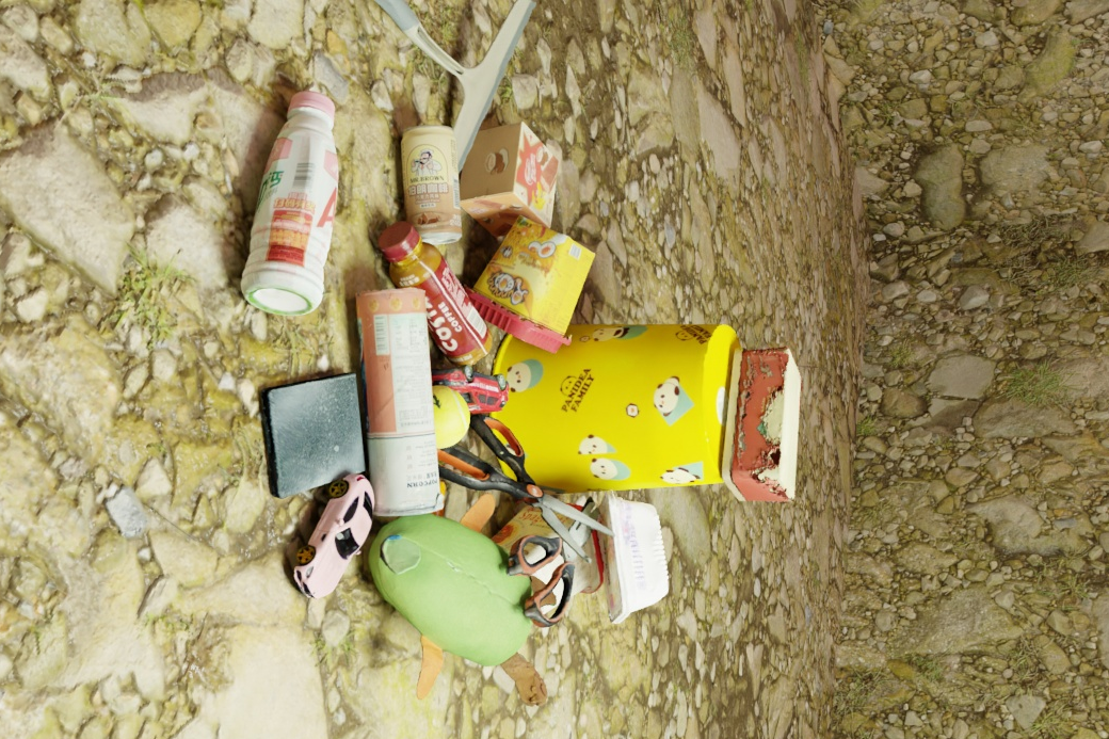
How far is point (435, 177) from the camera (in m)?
0.994
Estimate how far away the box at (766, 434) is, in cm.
111.4
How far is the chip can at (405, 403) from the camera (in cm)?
94.6
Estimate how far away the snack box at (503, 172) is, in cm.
114.7
